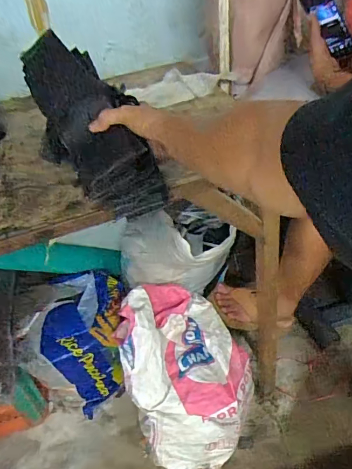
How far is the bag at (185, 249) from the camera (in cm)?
105.1
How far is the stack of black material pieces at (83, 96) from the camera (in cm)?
58.6
